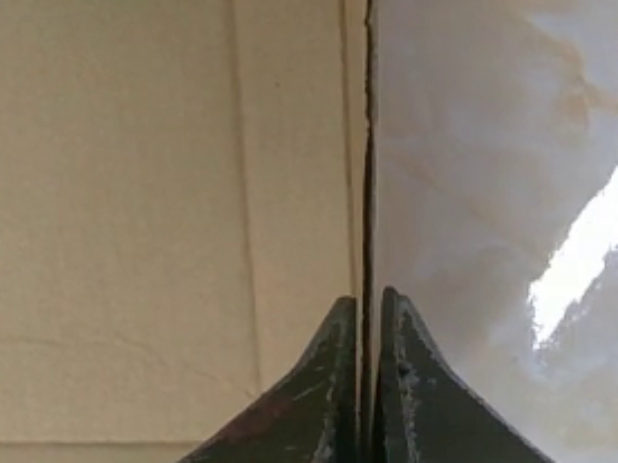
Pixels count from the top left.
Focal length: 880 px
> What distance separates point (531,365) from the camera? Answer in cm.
Roughly 19.8 cm
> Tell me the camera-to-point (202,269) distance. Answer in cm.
Roughly 20.2 cm
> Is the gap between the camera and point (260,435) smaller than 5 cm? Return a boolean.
False
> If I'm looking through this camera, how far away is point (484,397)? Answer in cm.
Roughly 20.2 cm
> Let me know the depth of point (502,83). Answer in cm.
Roughly 18.0 cm
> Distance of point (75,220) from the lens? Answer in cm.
Roughly 20.3 cm
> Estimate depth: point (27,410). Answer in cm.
Roughly 21.8 cm
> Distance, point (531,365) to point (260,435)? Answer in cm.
Roughly 12.3 cm
